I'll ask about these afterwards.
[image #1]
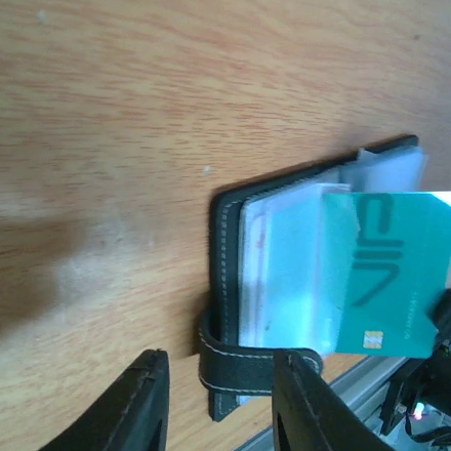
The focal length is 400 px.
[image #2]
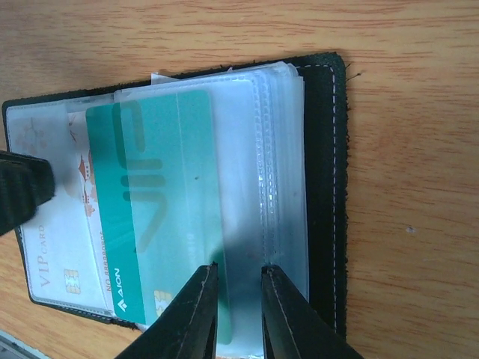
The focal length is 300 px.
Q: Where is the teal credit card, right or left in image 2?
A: left
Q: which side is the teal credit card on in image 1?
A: right
